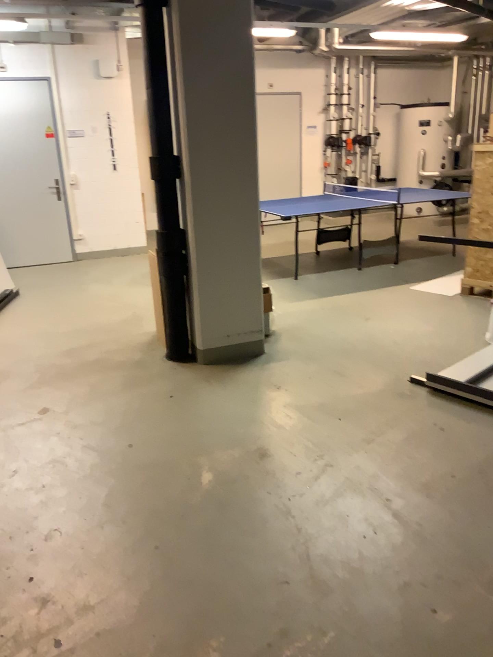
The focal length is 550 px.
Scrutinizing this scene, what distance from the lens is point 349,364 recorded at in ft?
12.5

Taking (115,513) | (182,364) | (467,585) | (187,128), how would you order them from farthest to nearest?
(182,364), (187,128), (115,513), (467,585)

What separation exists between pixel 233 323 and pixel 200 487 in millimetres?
1572

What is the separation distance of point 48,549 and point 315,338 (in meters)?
2.65

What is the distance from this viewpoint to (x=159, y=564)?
81.1 inches

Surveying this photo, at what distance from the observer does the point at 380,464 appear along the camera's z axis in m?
2.63

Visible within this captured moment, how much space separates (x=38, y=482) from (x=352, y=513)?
1.46 meters

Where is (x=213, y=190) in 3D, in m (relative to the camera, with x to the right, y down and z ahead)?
(-0.21, -0.86, 3.58)

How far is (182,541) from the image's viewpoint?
2174mm

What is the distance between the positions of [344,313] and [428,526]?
2.91 meters

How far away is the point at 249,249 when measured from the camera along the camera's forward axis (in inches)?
149

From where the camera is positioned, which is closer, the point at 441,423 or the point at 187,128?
the point at 441,423

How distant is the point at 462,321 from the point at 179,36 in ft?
10.1

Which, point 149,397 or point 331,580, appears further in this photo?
point 149,397

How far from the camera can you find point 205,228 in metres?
3.65

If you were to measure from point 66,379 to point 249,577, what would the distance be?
2.18 m

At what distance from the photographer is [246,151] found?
356 cm

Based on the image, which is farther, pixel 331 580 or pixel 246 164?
pixel 246 164

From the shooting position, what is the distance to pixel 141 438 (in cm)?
294

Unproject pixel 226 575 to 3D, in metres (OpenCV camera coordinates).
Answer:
(-0.07, 0.93, 2.00)

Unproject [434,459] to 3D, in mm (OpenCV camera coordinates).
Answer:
(917, 672, 2664)

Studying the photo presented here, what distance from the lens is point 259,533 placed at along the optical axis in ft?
7.23

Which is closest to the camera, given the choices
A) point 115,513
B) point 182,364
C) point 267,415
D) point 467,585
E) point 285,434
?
point 467,585
